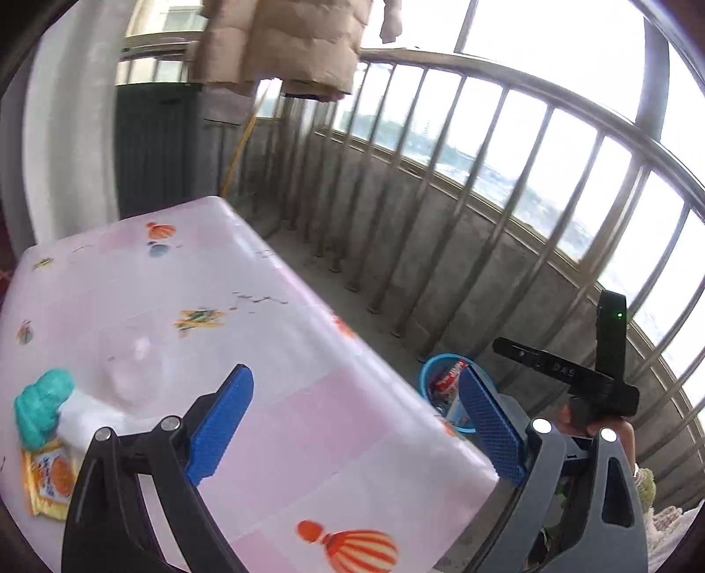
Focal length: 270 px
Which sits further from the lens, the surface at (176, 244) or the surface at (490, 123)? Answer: surface at (490, 123)
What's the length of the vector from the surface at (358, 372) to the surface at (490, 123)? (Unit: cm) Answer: 73.7
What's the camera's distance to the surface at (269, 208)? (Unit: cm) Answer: 127.1
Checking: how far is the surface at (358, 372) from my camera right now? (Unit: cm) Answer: 30.5
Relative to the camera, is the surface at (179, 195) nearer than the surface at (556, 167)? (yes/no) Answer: no
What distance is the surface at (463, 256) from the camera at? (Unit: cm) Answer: 85.8
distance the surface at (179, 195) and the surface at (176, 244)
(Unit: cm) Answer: 56.9
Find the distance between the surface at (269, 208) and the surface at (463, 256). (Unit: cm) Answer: 95.0
